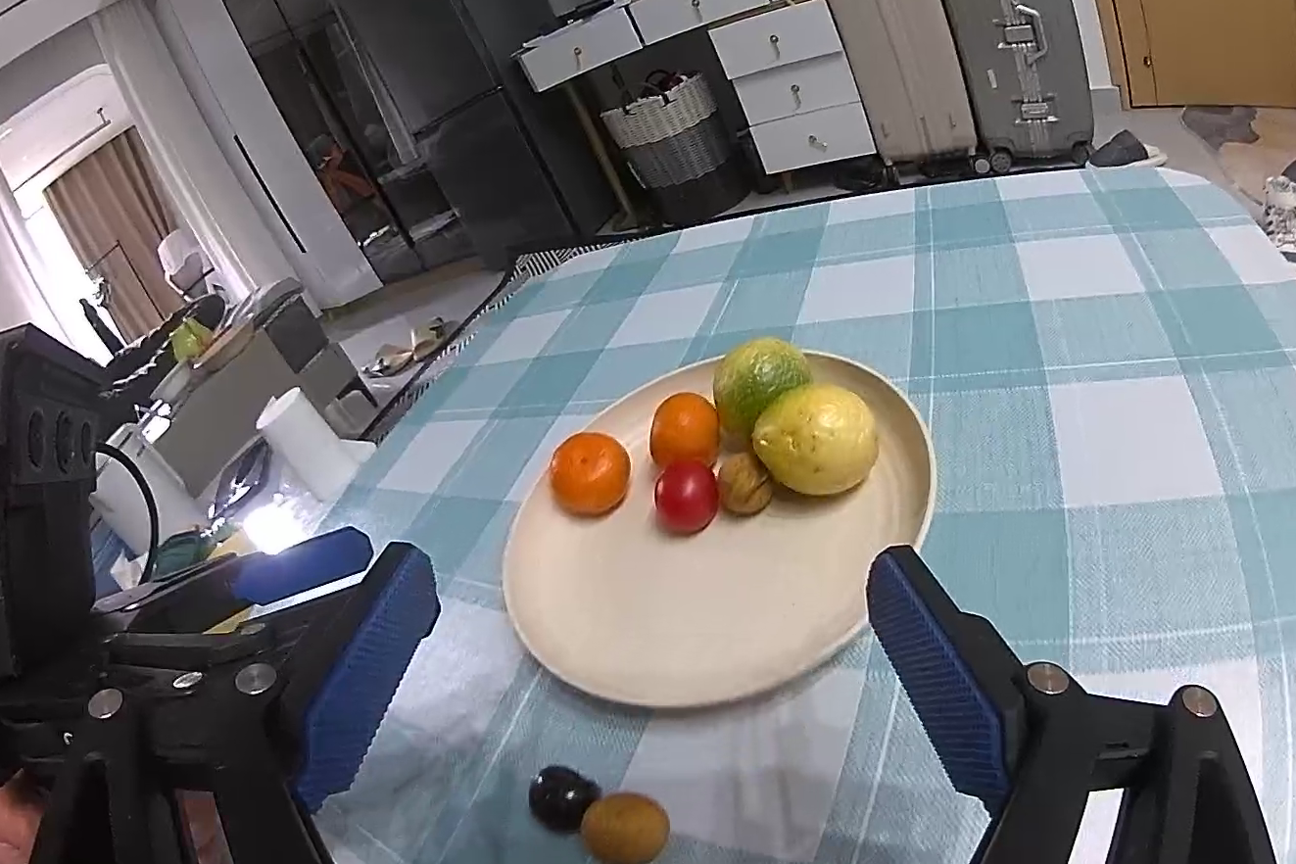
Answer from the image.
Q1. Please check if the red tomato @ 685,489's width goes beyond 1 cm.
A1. Yes.

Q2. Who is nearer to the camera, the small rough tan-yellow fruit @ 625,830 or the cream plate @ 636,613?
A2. The small rough tan-yellow fruit.

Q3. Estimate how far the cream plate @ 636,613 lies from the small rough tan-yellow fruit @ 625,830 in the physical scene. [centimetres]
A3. About 9.5 cm.

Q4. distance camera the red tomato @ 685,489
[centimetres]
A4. About 24.3 cm.

